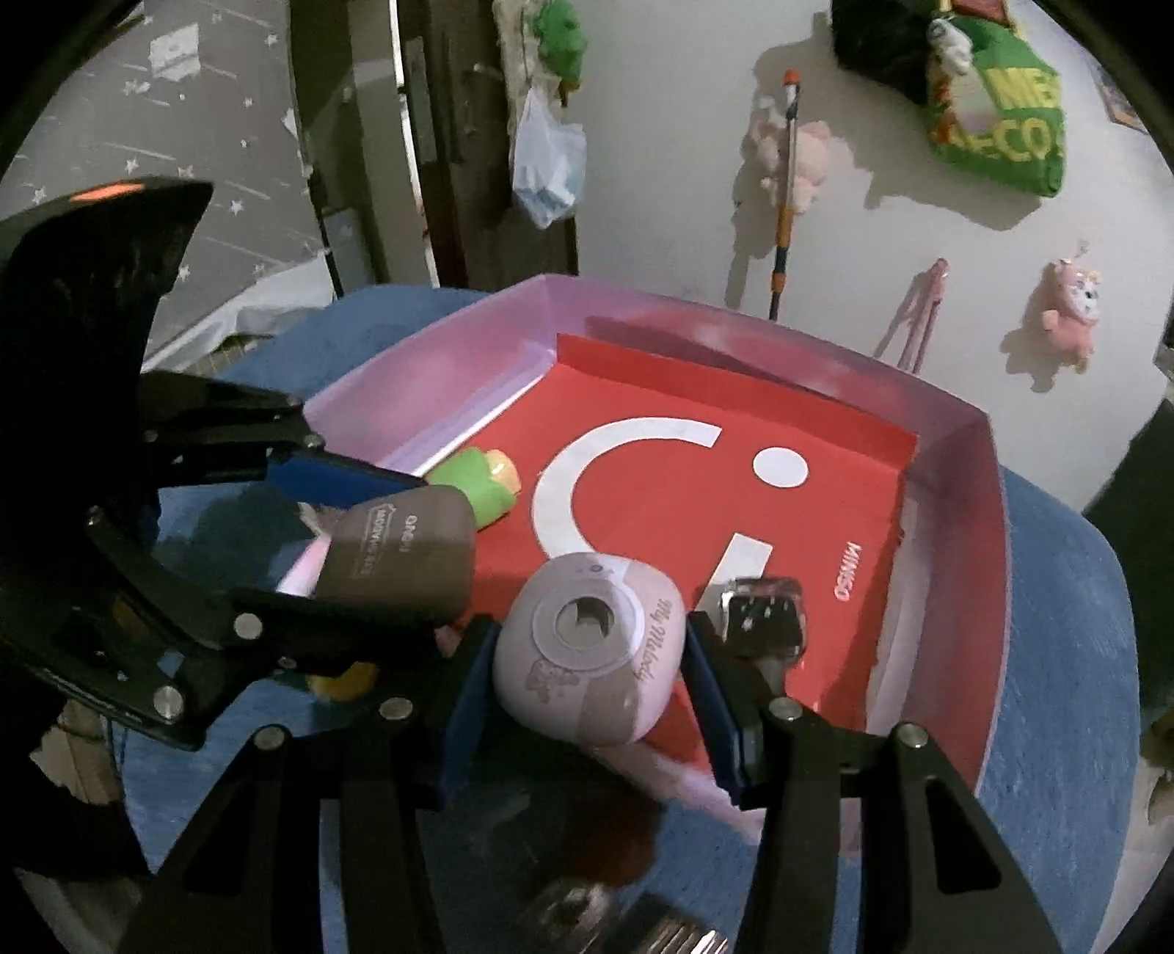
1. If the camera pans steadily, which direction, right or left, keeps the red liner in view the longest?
right
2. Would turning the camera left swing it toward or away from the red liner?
away from
